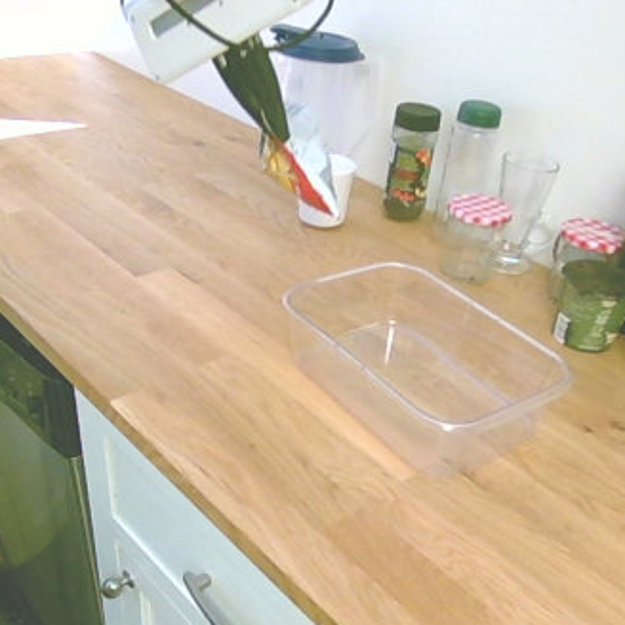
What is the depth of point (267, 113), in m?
0.725
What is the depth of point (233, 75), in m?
0.715
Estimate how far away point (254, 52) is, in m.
0.693
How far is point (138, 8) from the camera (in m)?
0.708
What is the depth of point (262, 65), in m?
0.706
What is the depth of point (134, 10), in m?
0.711
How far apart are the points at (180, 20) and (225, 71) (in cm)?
6.0
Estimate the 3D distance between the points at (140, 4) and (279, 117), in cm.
16.4
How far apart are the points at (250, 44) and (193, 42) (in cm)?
5.9
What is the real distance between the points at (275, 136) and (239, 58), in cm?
7.7
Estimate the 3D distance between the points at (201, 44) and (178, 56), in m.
0.033
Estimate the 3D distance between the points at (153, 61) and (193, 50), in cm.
5.4
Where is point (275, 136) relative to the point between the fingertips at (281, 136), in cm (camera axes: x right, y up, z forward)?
-0.5, -0.4, -1.1
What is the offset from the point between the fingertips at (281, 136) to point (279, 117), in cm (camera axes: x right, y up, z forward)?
-0.1, 1.3, -1.6
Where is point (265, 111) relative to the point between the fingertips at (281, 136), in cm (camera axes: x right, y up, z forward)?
-1.3, 1.5, -2.4
